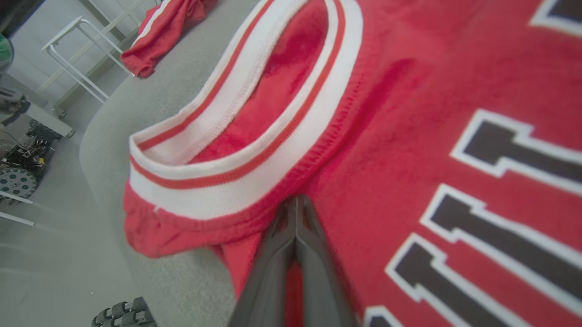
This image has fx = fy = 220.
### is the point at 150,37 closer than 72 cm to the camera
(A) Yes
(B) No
(A)

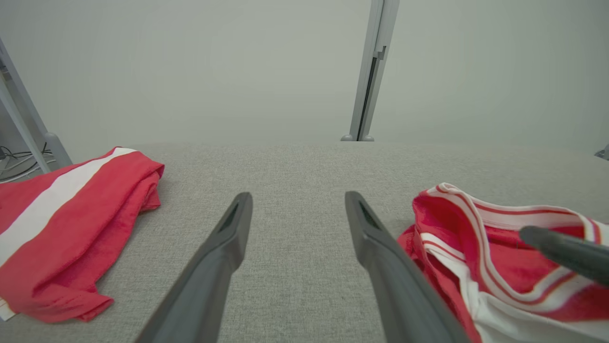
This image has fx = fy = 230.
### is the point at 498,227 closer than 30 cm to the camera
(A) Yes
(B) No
(A)

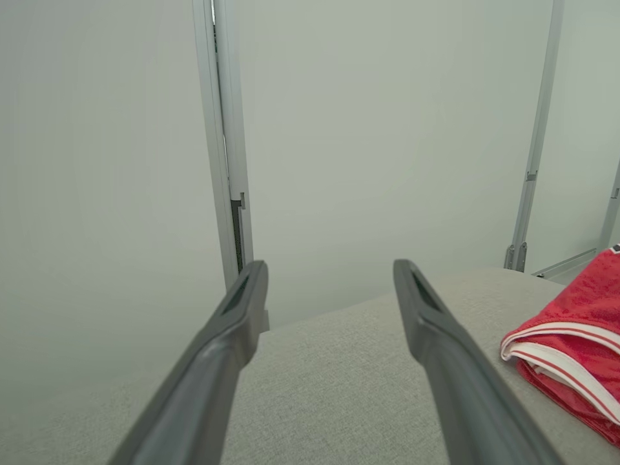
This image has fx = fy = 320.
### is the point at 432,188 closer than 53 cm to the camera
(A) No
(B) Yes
(A)

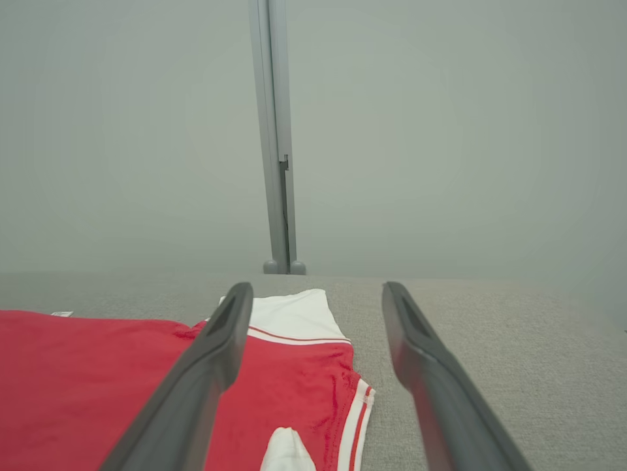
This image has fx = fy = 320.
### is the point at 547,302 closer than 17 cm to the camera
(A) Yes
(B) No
(B)

